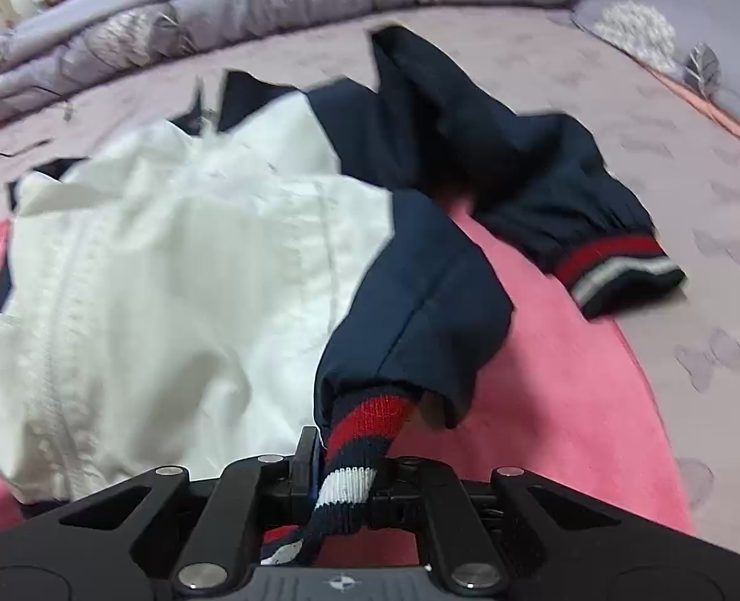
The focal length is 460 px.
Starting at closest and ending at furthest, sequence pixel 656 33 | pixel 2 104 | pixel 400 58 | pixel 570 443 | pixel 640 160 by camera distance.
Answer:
pixel 570 443 < pixel 400 58 < pixel 640 160 < pixel 656 33 < pixel 2 104

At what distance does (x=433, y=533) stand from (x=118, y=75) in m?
1.06

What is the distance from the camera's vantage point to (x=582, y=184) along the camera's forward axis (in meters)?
0.29

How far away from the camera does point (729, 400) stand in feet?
0.68

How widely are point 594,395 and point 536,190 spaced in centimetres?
14.8

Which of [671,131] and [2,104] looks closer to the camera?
[671,131]

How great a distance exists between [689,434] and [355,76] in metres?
0.57

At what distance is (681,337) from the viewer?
0.786 feet

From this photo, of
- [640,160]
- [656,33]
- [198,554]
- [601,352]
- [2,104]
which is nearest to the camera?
[198,554]

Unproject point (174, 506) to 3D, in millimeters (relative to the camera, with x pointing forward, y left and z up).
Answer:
(74, 36, -37)

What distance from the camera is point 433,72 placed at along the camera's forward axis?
0.939 ft

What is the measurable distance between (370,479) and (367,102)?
0.30 meters

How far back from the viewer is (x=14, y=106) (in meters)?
0.78

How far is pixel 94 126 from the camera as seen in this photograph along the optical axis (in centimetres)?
63.9

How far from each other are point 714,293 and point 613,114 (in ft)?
0.92

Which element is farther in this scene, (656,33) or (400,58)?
(656,33)

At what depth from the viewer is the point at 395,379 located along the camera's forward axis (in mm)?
112

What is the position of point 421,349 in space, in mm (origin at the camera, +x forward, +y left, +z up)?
(118, -13, -12)

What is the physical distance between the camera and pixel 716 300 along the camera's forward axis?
25.3cm

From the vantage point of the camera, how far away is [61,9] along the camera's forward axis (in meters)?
0.71

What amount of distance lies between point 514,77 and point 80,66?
2.750 ft

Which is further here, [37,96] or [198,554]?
[37,96]

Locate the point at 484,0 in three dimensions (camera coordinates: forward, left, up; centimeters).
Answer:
(75.1, -22.9, 58.3)
